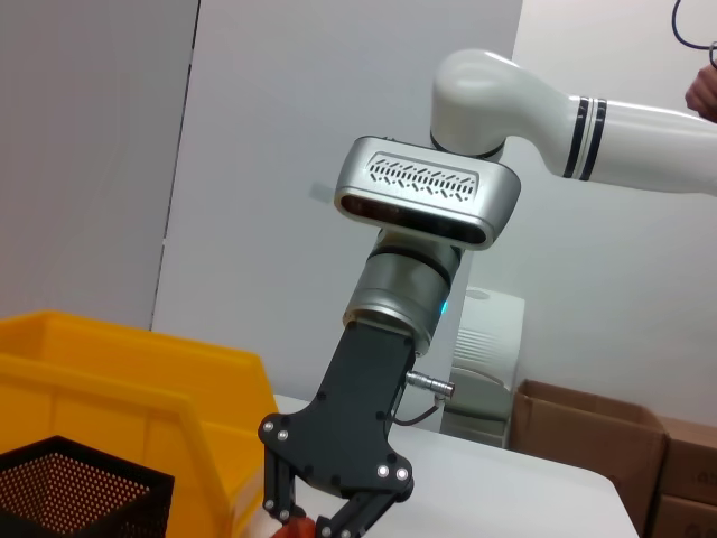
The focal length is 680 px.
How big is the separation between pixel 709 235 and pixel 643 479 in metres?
1.03

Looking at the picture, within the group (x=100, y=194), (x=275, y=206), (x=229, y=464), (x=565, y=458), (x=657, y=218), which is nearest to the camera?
(x=229, y=464)

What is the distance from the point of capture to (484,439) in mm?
2413

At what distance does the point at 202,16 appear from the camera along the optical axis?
86.4cm

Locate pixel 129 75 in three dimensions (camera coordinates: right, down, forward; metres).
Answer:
(-0.239, -0.212, 0.741)

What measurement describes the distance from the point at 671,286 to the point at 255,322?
2410 millimetres

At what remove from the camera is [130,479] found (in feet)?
1.08

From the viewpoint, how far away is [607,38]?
261.9 centimetres

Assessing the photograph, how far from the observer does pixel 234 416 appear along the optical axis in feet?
1.76

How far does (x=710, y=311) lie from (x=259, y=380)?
2.77 metres

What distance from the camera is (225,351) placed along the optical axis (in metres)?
0.54

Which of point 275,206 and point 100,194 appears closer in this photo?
point 100,194

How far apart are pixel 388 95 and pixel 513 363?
80.09 inches

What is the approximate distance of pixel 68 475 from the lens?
0.34 m

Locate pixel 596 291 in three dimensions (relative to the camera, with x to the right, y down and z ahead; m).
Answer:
(1.021, 0.082, 2.854)

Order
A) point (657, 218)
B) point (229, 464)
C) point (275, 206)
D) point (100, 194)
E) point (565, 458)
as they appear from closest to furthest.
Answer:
point (229, 464) < point (100, 194) < point (275, 206) < point (565, 458) < point (657, 218)

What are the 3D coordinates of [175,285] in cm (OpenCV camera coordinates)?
(-23.1, 1.7, 90.1)

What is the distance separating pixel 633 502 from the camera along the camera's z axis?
97.36 inches

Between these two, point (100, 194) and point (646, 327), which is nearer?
point (100, 194)

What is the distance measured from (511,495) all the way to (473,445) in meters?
0.14

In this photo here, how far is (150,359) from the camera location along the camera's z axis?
1.788 ft

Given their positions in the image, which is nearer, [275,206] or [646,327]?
[275,206]

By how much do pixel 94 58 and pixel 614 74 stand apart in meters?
2.39
